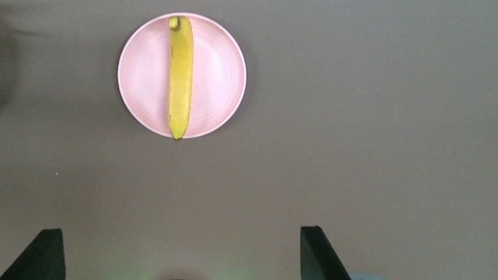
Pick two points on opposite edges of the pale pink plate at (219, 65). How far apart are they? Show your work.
Real size ≈ 19.6 cm
Opposite edges: (118, 75), (245, 75)
Size in the image = 245 - 118 = 127 px
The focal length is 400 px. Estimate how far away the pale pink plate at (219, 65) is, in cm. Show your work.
Depth = focal length × real size / size in the image = 400 × 19.6 / 127 = 61.7 cm
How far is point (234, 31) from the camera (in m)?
0.626
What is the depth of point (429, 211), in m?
0.706
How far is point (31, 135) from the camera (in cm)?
66.1
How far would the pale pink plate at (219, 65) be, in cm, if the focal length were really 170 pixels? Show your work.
Depth = focal length × real size / size in the image = 170 × 19.6 / 127 = 26.2 cm
